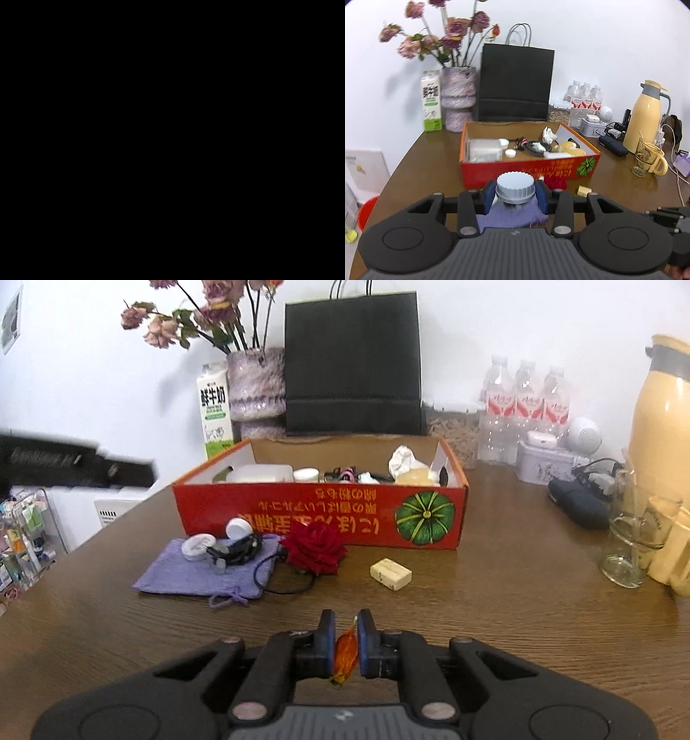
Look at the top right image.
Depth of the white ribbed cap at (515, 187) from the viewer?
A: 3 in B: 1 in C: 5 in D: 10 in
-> C: 5 in
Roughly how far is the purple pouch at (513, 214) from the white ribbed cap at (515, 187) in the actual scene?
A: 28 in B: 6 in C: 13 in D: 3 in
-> B: 6 in
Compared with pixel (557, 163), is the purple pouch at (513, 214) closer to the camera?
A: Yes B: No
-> A: Yes
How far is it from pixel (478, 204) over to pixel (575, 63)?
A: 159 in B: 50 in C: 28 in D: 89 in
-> C: 28 in
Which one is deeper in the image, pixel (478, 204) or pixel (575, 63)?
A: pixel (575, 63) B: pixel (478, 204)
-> A: pixel (575, 63)
